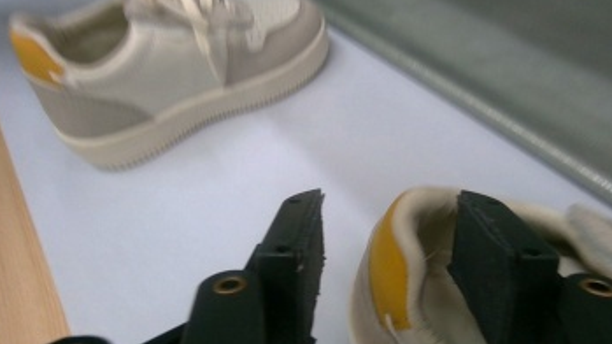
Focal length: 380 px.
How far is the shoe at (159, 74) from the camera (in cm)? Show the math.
True size ≈ 14.9 cm
Opposite edges: (37, 96), (327, 44)
Size in pixels = √((327 - 37)² + (96 - 44)²) = 295 px
Depth = focal length × true size / size in pixels = 380 × 14.9 / 295 = 19.2 cm
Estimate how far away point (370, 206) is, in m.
0.183
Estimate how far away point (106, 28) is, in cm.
20.0
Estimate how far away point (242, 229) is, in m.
0.180
